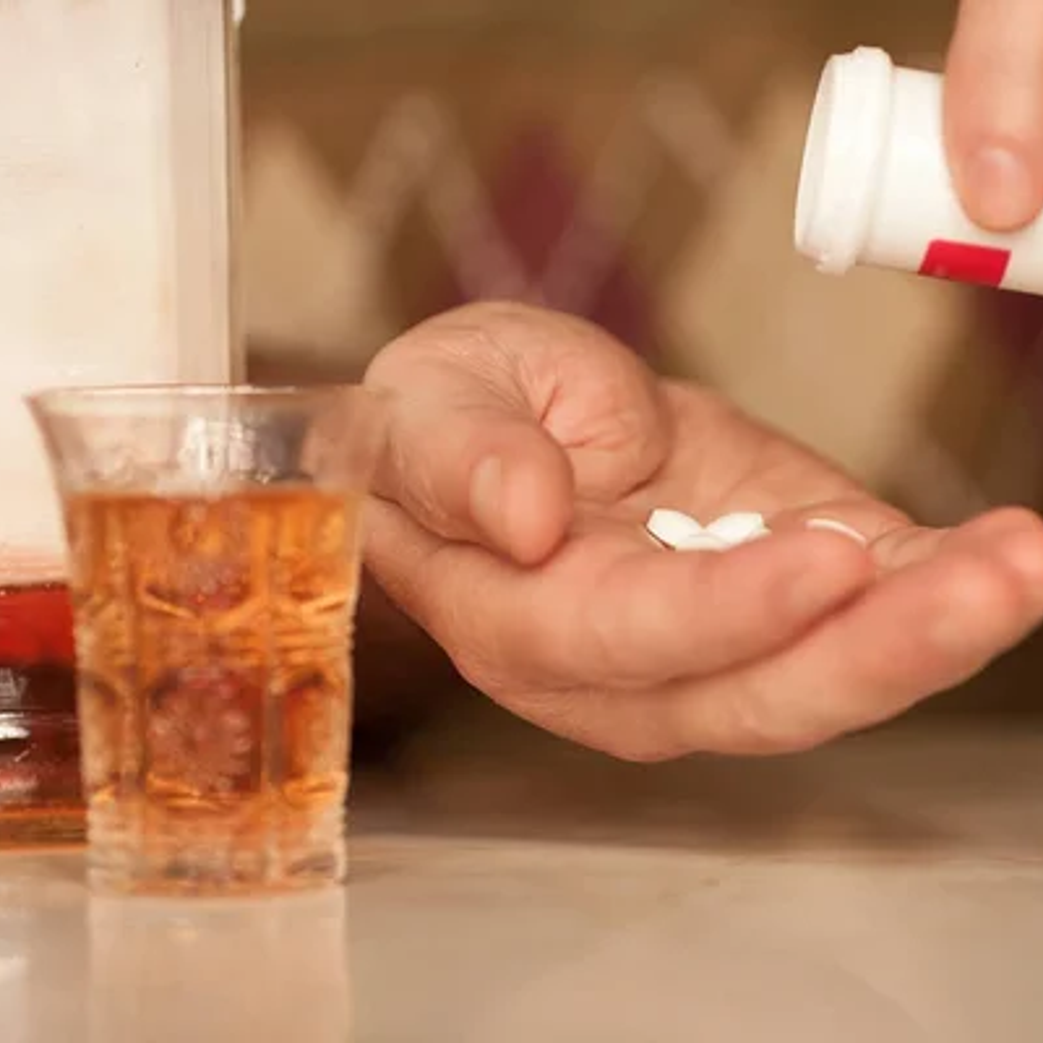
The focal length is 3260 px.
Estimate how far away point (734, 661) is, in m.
0.490
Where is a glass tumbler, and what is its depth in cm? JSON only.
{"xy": [212, 627], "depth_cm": 47.8}
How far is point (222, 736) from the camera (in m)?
0.479
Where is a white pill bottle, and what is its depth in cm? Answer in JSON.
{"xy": [913, 186], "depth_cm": 51.0}
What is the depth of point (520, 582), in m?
0.515
